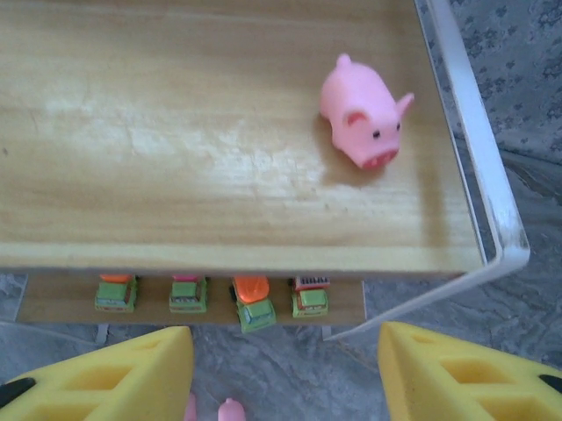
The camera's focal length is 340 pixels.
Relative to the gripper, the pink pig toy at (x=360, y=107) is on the right.
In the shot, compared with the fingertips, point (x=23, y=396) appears lower.
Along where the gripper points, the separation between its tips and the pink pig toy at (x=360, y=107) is 0.073 m.
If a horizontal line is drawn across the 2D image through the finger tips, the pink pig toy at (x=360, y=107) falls above it.
